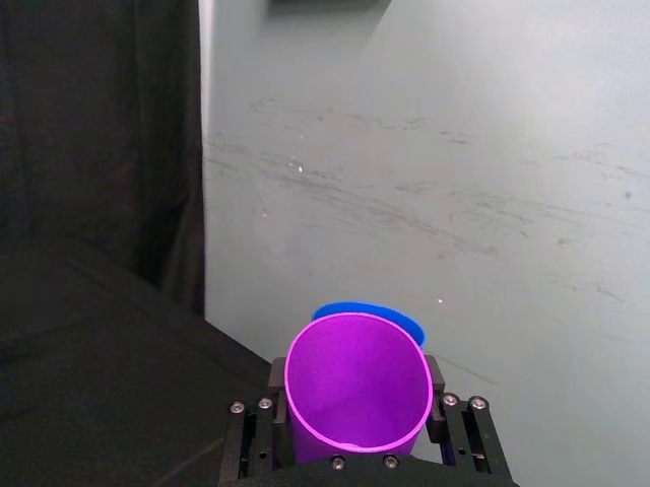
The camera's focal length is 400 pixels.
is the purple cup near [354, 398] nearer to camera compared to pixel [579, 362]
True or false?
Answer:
True.
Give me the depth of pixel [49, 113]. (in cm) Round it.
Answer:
About 69 centimetres.
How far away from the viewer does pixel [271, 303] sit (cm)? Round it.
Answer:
I'd estimate 88 centimetres.
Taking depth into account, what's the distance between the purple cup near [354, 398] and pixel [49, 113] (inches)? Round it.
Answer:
~30 inches
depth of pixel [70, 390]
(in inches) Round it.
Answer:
Its depth is about 15 inches.
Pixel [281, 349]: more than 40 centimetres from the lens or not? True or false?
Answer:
True.
